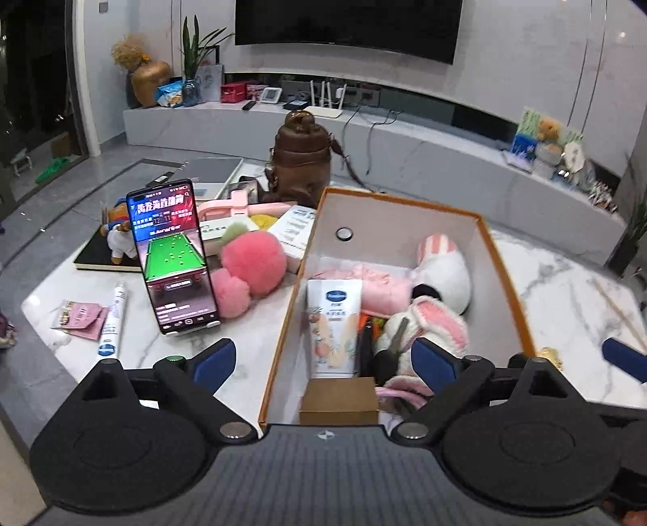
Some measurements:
is the dark book @ column 95, row 259 more distant from the lens than the pink sachet @ column 83, row 319
[A] Yes
[B] No
-> [A] Yes
Looking at this photo, what's the depth of the pink-eared bunny @ column 437, row 327?
[A] 52 cm
[B] 235 cm
[C] 111 cm
[D] 24 cm
-> [D] 24 cm
Camera-wise, the marble table @ column 567, row 291 or the pink pompom @ column 252, row 262, which is closer?
[A] the pink pompom
[B] the marble table
-> [A] the pink pompom
Compared with the lotion tube @ column 334, row 324, is the brown bottle @ column 301, row 158 farther from the camera?
[A] No
[B] Yes
-> [B] Yes
